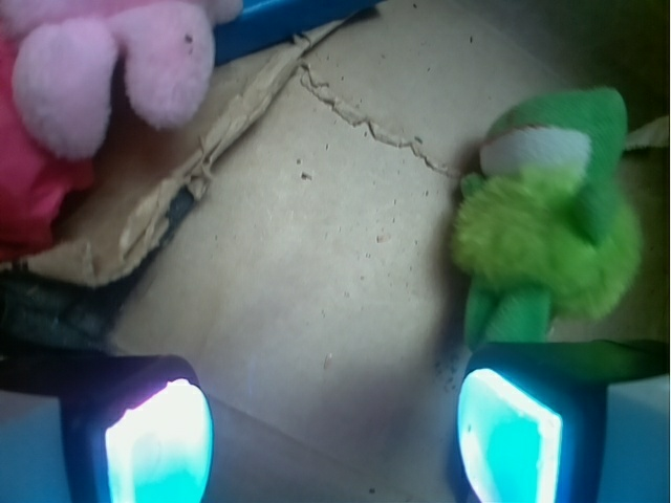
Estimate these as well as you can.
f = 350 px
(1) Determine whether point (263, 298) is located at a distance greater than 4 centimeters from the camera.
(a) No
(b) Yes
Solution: (b)
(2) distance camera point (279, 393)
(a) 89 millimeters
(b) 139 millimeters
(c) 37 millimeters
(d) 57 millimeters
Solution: (a)
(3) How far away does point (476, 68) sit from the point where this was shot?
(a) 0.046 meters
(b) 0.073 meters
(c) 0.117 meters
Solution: (c)
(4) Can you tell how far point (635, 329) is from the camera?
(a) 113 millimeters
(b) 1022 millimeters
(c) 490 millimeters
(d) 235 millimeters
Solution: (a)
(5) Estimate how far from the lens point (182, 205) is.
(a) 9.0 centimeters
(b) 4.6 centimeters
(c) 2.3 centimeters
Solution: (a)
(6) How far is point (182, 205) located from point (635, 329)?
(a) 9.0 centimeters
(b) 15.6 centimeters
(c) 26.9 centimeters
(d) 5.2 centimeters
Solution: (b)
